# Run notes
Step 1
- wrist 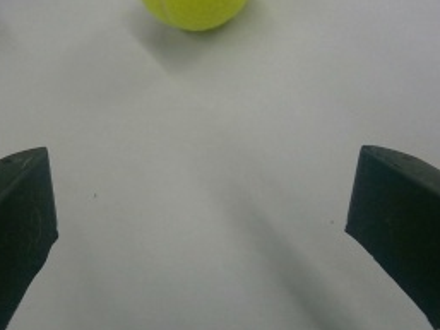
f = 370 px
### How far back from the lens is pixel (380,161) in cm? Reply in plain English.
Looks like 9.1 centimetres.

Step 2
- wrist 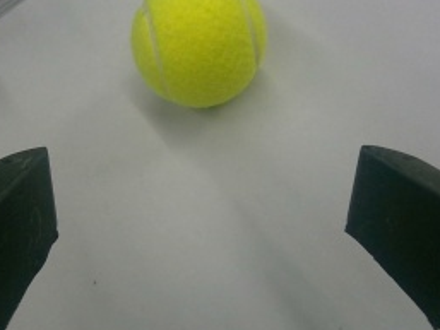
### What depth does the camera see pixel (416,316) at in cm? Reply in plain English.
Roughly 15.5 centimetres.

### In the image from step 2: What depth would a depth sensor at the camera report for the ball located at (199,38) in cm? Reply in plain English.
That's 16.0 centimetres.

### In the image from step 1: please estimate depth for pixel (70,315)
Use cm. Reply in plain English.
Its depth is about 15.9 centimetres.

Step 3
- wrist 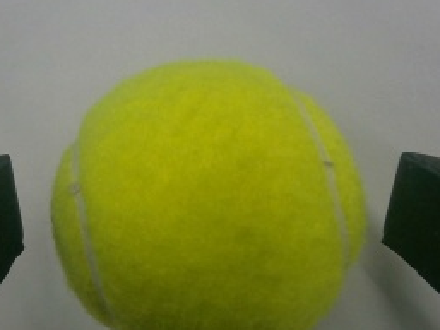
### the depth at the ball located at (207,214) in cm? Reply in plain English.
It's about 5.5 centimetres away.

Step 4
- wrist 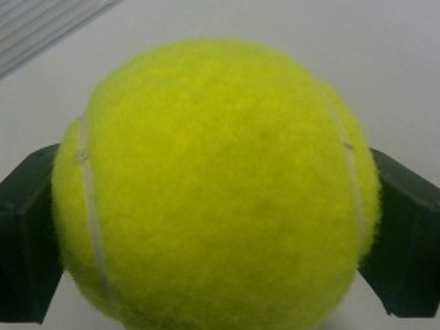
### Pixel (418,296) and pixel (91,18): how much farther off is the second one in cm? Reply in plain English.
14.8 centimetres, approximately.

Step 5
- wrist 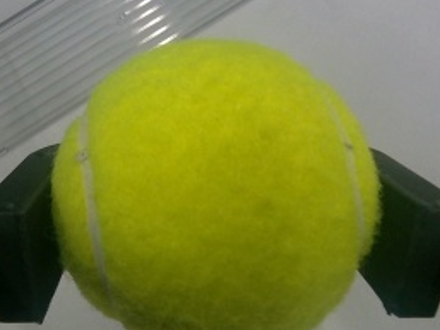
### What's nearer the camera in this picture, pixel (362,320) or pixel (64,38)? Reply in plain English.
Should be pixel (362,320).

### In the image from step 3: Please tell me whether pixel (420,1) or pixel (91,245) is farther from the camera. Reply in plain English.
I'd go with pixel (420,1).

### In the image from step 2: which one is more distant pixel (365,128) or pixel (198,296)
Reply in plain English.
Pixel (365,128) is the more distant one.

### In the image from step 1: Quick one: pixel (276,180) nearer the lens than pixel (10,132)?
yes

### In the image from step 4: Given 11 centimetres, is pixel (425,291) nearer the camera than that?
yes

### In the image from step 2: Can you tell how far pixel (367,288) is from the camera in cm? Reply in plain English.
I'd say 16.1 centimetres.

